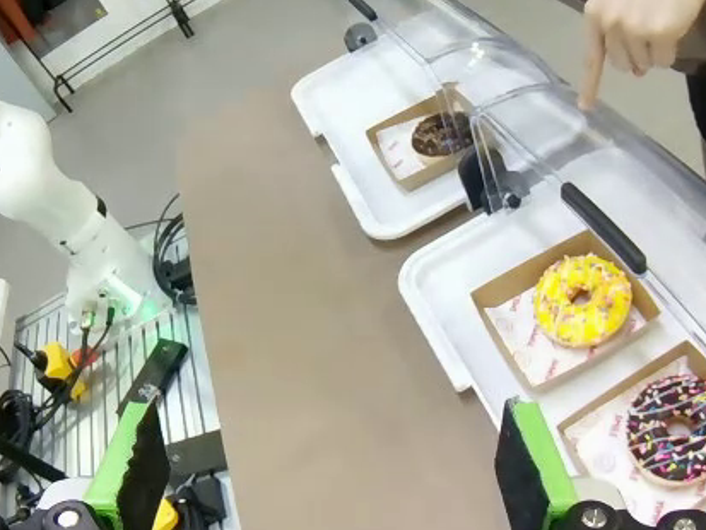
Operator: distance the spot at (x=205, y=508) and the spot at (x=696, y=491)
A. 2846 mm
B. 590 mm
C. 1296 mm
D. 6251 mm
Robot: B.
Operator: At what distance from the camera does the spot at (x=696, y=491) appear?
A. 416 mm
B. 232 mm
Robot: A.
Operator: Depth order question: does the spot at (x=616, y=409) come after the spot at (x=205, y=508) going away from the camera?
A. No
B. Yes
Robot: A.
Operator: Distance from camera to the spot at (x=53, y=185): does it exceed 1500 mm?
A. Yes
B. No
Robot: B.
